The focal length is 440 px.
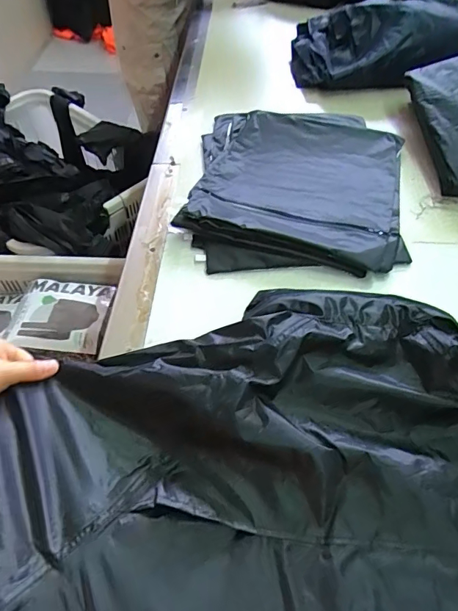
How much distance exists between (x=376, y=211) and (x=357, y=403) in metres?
0.320

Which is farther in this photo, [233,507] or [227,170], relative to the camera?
[227,170]

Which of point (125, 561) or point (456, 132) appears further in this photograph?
point (456, 132)

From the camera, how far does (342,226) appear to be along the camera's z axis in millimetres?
607

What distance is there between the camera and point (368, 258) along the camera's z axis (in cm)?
56.6

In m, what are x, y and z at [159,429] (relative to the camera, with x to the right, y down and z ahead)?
(-0.068, 0.122, 0.427)

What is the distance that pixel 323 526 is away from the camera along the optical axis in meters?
0.381

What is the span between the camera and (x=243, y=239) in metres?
0.592

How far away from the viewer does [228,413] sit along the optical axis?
0.401 meters

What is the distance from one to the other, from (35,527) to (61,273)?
0.894m

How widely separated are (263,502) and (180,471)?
0.267ft

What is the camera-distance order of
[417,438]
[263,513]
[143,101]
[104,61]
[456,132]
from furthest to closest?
1. [104,61]
2. [143,101]
3. [456,132]
4. [417,438]
5. [263,513]

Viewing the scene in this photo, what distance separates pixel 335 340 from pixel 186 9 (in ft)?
4.817

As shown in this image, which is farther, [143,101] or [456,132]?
[143,101]

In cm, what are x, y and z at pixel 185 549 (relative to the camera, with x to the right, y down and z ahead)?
(-3.7, 20.5, 36.6)

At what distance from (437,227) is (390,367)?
0.942ft

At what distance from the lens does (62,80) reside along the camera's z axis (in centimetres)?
244.8

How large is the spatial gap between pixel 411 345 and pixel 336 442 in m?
0.136

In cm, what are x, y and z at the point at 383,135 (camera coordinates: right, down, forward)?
(26.6, -29.2, 75.1)

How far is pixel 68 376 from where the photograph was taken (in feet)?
1.481

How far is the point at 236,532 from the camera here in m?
0.376

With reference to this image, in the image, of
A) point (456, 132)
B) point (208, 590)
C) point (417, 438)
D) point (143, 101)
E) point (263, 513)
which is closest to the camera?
point (208, 590)

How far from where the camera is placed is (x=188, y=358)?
437mm
